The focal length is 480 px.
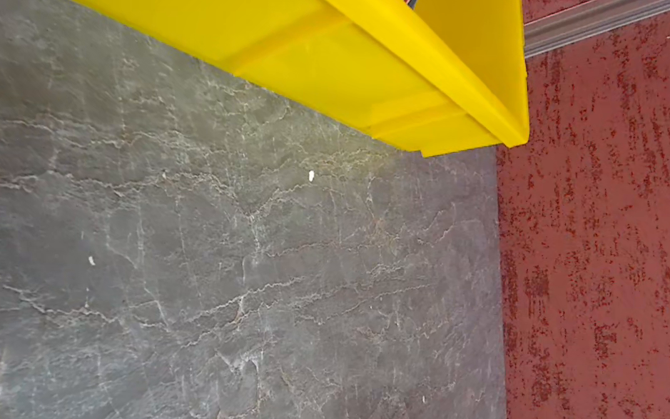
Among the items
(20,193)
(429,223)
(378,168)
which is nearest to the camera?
(20,193)

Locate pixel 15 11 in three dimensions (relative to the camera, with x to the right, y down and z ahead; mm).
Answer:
(-118, -68, 172)

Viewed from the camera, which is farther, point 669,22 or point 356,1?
point 669,22

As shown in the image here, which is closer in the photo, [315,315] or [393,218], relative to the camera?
[315,315]

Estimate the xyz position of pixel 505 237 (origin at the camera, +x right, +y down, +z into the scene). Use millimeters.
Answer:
(251, 45, 777)

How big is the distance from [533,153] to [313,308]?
57.5 cm

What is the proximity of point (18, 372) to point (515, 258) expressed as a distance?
2.356ft

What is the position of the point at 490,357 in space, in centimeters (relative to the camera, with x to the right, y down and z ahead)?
(19.0, 17.7, 61.9)

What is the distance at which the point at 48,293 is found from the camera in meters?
0.164

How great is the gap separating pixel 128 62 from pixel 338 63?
0.340 feet

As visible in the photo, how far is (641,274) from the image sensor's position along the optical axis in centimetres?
68.1

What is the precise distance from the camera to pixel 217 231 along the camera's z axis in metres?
0.245

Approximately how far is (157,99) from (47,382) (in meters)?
0.127

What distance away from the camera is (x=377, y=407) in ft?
1.185

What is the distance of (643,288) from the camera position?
2.220 ft

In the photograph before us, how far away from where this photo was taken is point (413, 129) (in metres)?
0.375

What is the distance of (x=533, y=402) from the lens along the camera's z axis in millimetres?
711

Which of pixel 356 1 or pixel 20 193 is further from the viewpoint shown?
pixel 356 1

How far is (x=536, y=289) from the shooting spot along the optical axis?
0.740 metres

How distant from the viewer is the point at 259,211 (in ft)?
0.903

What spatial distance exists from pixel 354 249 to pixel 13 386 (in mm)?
252

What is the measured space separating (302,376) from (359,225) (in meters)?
0.126

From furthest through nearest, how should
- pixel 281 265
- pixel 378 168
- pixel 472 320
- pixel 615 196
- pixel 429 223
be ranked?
1. pixel 615 196
2. pixel 472 320
3. pixel 429 223
4. pixel 378 168
5. pixel 281 265
